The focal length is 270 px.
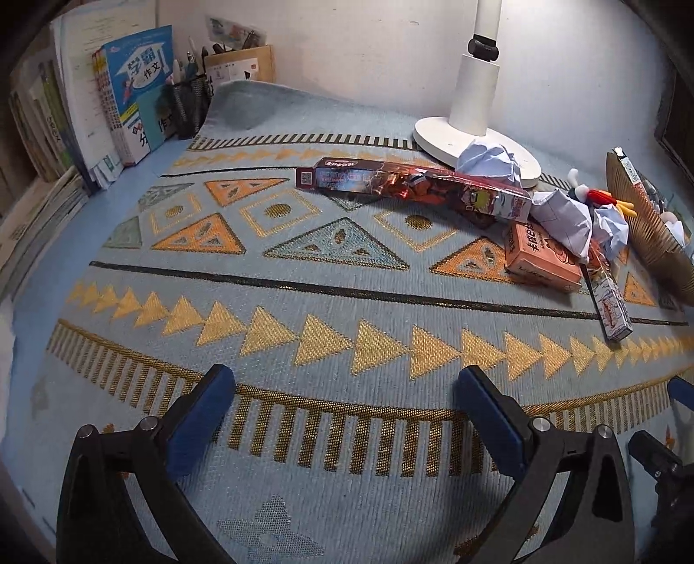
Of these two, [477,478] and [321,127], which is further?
[321,127]

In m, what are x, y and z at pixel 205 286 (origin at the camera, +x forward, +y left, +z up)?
(0.144, 0.083, 0.002)

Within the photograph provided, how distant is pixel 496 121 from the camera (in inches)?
11.58

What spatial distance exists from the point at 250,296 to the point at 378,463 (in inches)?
4.17

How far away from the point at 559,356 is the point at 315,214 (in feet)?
0.603

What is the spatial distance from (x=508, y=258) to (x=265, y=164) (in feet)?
0.733

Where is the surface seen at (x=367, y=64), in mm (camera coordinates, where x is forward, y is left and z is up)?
(271, -32, 311)

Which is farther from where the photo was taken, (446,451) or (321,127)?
(321,127)

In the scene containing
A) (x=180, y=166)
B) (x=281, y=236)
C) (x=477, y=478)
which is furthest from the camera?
(x=180, y=166)

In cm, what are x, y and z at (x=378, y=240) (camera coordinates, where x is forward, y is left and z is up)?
(16.5, -2.2, 3.1)

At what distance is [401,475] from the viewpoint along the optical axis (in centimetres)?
8.8

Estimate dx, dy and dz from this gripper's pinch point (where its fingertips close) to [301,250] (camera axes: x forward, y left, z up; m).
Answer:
(0.029, 0.026, 0.058)

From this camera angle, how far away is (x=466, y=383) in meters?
0.099

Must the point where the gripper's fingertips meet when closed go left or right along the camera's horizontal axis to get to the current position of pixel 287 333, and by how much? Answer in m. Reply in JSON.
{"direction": "left", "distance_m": 0.027}

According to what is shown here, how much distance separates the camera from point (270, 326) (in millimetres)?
129

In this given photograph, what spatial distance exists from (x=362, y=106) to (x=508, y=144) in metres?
0.208

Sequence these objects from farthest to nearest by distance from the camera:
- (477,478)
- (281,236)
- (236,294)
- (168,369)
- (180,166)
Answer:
(180,166)
(281,236)
(236,294)
(168,369)
(477,478)

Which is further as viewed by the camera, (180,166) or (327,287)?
(180,166)

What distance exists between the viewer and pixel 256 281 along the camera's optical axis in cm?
14.6

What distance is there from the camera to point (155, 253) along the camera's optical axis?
161mm

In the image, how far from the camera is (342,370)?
0.382 feet

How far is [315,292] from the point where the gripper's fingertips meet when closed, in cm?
3.8

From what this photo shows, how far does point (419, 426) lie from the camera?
100 mm

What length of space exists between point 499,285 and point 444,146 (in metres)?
0.159

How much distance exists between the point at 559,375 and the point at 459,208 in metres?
0.124

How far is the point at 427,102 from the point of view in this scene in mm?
301

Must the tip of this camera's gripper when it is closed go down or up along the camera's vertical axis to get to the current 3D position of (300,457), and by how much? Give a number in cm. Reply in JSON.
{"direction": "down", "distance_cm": 3.4}
